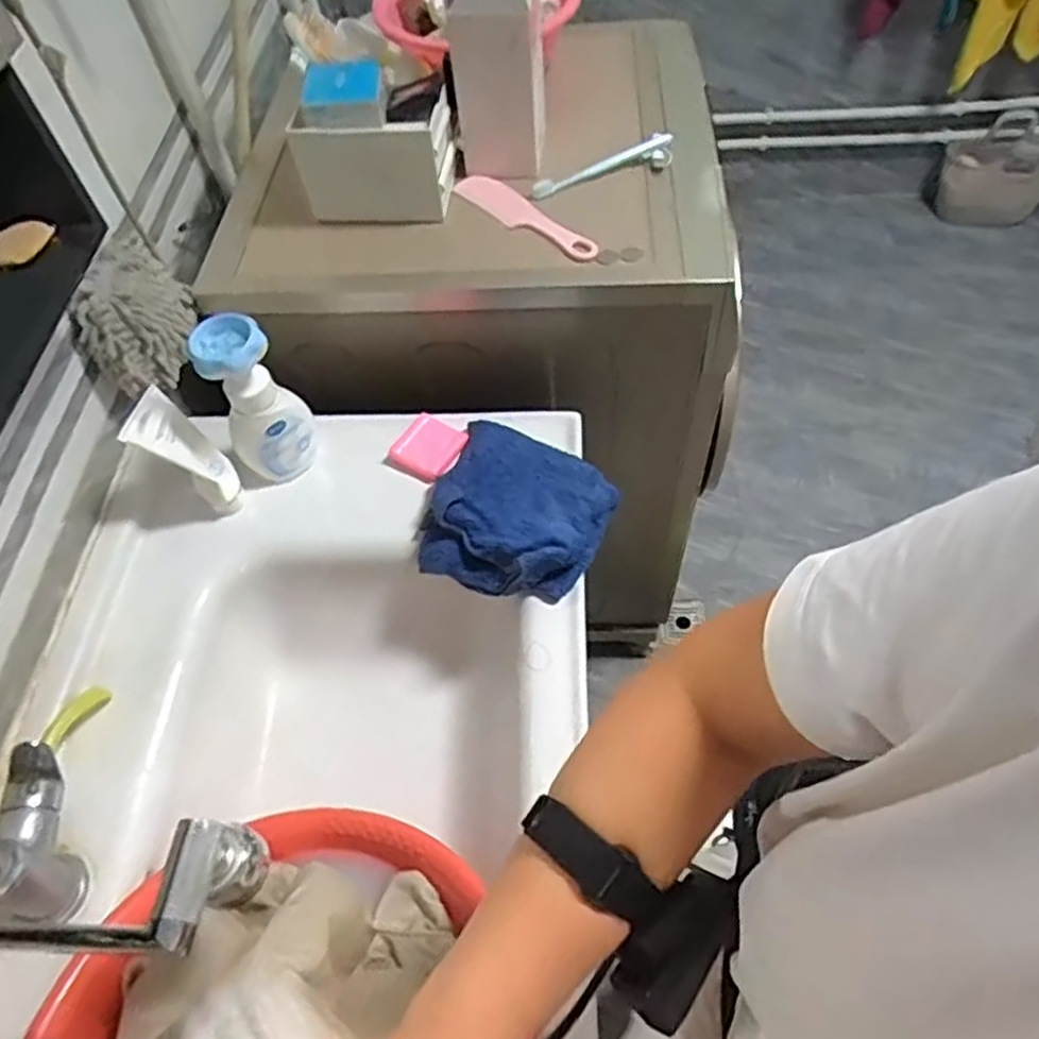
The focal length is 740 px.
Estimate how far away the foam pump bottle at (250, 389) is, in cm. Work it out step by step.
Edge pixels: (213, 314), (296, 478)
True size ≈ 19.5 cm
Size in pixels = √((296 − 213)² + (478 − 314)²) = 184 px
Depth = focal length × true size / size in pixels = 740 × 19.5 / 184 = 78.4 cm
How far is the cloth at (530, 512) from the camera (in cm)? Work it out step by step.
Edge pixels: (433, 486), (594, 558)
True size ≈ 18.7 cm
Size in pixels = √((594 − 433)² + (558 − 486)²) = 176 px
Depth = focal length × true size / size in pixels = 740 × 18.7 / 176 = 78.6 cm
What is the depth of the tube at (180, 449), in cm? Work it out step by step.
Edge pixels: (130, 411), (242, 491)
True size ≈ 14.3 cm
Size in pixels = √((242 − 130)² + (491 − 411)²) = 138 px
Depth = focal length × true size / size in pixels = 740 × 14.3 / 138 = 76.7 cm
